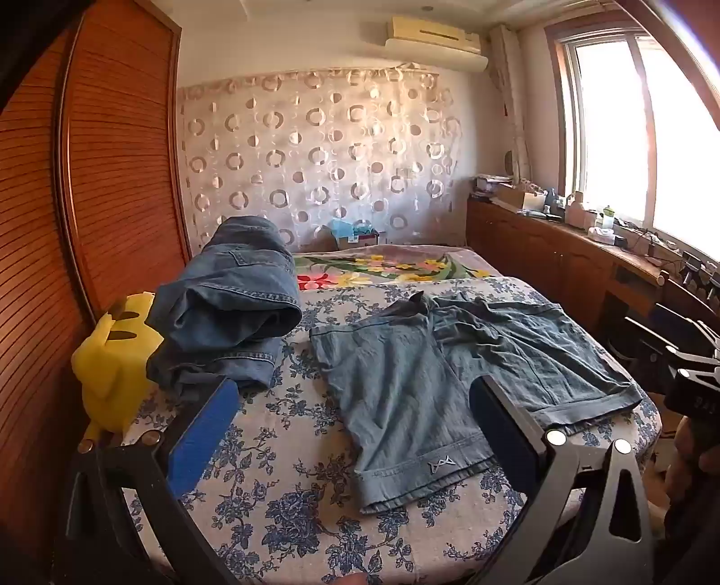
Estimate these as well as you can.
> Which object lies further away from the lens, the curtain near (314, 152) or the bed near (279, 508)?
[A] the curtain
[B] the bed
A
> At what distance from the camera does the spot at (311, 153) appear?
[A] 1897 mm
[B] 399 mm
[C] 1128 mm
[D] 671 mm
A
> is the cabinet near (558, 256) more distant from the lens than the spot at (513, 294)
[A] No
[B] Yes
B
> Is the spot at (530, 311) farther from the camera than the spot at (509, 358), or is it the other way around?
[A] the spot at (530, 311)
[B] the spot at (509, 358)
A
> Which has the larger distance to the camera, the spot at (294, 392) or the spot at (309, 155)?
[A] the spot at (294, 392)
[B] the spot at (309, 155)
B
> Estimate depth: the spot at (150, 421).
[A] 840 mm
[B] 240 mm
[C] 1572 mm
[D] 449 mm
B
